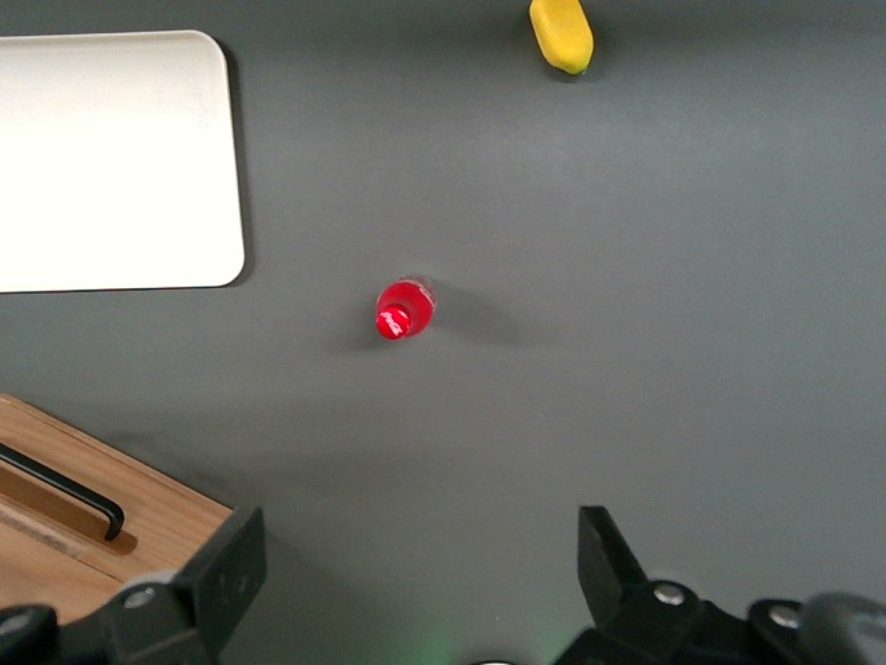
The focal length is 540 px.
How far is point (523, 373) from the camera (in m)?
0.63
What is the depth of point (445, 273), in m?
0.61
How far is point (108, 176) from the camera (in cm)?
59.1
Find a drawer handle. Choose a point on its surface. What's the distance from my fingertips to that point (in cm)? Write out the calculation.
Where the fingertips would meet: at (416, 516), depth ~ 15.5 cm
Drawer handle: at (65, 486), depth ~ 51.9 cm
Ahead = object depth - fingertip depth = 51.9 - 15.5 = 36.4 cm
Right of the fingertips ~ -36.8 cm
Down from the fingertips ~ 9.8 cm
Distance = sqrt(ahead**2 + right**2 + down**2) = sqrt(36.4**2 + (-36.8)**2 + 9.8**2) = 52.7 cm
